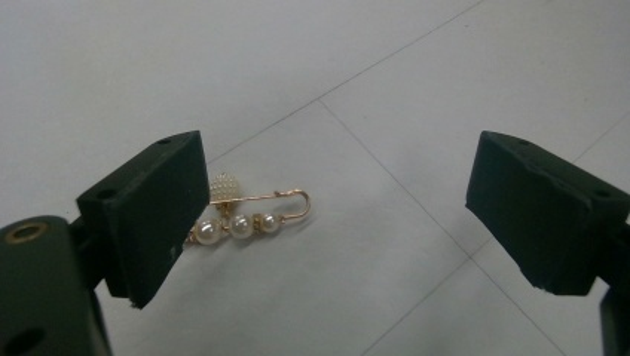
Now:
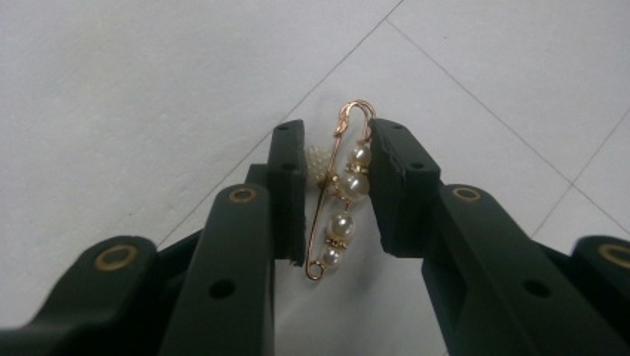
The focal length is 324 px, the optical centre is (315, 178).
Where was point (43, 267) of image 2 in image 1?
out of view
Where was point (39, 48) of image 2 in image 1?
[65, 90]
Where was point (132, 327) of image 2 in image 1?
on the gripper
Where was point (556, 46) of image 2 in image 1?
[467, 137]
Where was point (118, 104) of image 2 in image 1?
[98, 132]
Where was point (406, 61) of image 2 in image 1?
[328, 131]
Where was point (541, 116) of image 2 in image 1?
[446, 191]
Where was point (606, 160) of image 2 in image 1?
hidden
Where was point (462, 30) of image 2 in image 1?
[383, 115]
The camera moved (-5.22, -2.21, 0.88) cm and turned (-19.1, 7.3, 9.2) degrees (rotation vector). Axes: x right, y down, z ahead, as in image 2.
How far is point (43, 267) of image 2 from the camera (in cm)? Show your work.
In image 1: out of view, so can't triangulate
Depth ≈ 10.1 cm
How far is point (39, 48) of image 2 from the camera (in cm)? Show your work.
In image 1: (65, 90)
Lens distortion: small
Without the rotation = (65, 90) rotated by (19.1, -7.3, -9.2) degrees = (-81, -3)
Parallax in x = -81 - 39 = -120 px
Pixels from centre = -81 - 315 = -396 px
Depth = (focal length * move right - pixels from centre * move ahead) / parallax = (324 * (-5.22) - (-396) * 0.88) / (-120) = (-1691.28 - (-348.48)) / (-120) = -1342.8 / (-120) = 11.2 cm
